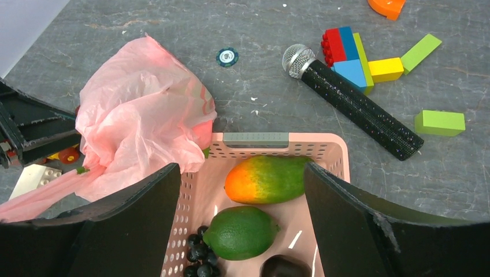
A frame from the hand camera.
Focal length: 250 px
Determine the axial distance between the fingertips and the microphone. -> 0.175 m.
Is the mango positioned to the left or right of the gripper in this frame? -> Right.
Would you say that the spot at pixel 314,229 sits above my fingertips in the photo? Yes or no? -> No.
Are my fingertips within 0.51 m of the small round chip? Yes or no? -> Yes.
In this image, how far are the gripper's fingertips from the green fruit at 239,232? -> 0.162 m.
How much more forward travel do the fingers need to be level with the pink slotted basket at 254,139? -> 0.107 m.
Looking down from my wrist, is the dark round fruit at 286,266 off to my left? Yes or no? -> No.
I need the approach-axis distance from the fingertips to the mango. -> 0.076 m.
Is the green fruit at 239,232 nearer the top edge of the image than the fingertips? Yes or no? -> No.
